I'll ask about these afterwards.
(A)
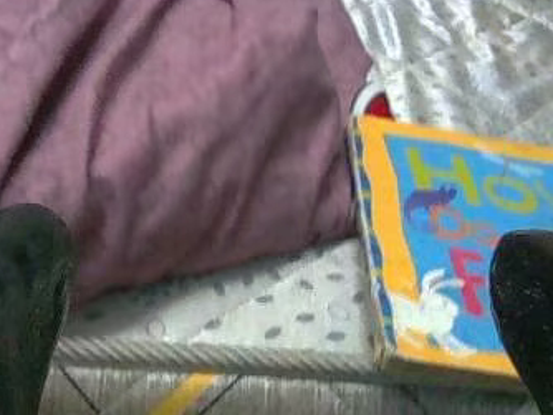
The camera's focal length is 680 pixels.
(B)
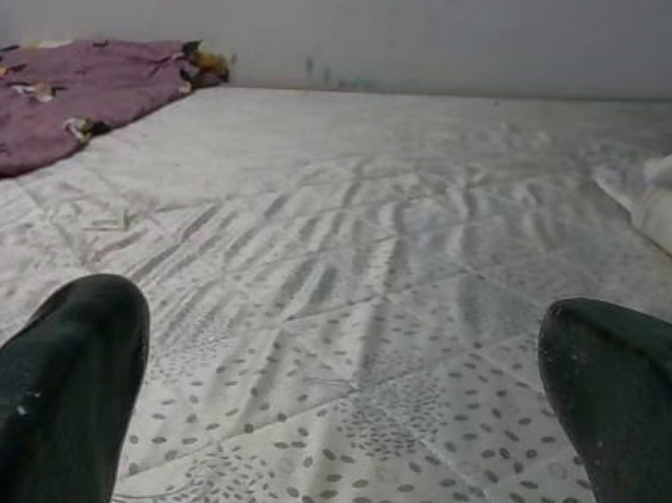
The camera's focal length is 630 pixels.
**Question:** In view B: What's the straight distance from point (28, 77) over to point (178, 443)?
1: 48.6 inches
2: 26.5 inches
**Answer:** 1

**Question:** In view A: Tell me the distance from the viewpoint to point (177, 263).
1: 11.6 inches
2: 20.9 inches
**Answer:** 1

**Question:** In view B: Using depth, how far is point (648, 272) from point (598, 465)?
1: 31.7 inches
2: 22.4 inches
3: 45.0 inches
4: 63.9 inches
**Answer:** 2

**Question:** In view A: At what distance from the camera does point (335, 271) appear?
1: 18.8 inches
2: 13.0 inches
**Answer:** 2

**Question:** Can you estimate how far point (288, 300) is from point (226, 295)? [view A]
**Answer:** 1.2 inches

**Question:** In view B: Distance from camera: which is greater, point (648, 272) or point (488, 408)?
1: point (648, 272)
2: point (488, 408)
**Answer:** 1

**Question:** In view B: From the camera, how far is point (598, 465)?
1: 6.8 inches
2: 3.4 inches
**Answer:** 2

